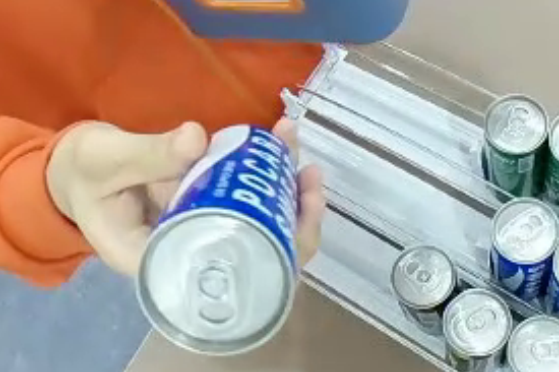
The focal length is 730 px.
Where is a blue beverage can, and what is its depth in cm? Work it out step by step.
Location: (525, 226)
Opposite edges: (492, 250), (553, 250)
Size in pixels = 553 − 492 = 61 px
Actual size ≈ 4.6 cm
Distance = focal length × actual size / size in pixels = 730 × 4.6 / 61 = 55.0 cm
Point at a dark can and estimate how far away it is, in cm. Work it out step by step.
Location: (421, 271)
Opposite edges: (410, 316), (434, 247)
Size in pixels = √((434 − 410)² + (316 − 247)²) = 73 px
Actual size ≈ 5.7 cm
Distance = focal length × actual size / size in pixels = 730 × 5.7 / 73 = 57.0 cm
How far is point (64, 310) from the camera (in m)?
1.819
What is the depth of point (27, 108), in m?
0.579
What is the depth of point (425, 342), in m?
0.660
